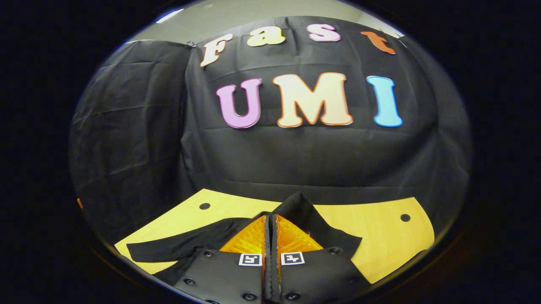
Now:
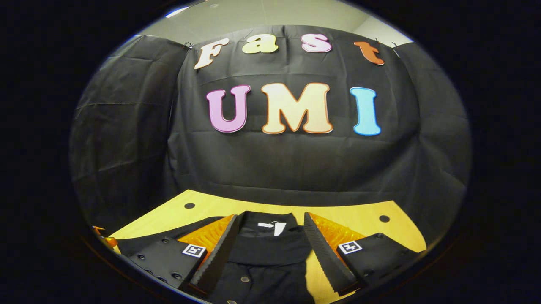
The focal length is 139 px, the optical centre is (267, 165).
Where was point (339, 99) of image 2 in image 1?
[356, 88]
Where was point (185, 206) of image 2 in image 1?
[200, 206]
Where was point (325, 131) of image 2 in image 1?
[345, 123]
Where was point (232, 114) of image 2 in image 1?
[245, 109]
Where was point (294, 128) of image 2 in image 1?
[312, 121]
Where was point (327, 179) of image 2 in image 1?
[348, 174]
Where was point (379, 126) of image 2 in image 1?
[401, 117]
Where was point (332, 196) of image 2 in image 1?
[353, 192]
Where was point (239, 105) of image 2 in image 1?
[251, 99]
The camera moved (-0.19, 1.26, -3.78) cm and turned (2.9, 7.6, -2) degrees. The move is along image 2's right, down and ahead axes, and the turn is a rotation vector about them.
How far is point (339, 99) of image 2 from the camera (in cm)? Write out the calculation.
In image 1: (356, 88)
Lens distortion: too large to triangulate
Depth: about 58.5 cm
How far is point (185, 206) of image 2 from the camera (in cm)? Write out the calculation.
In image 1: (200, 206)
Lens distortion: too large to triangulate
Depth: about 52.0 cm
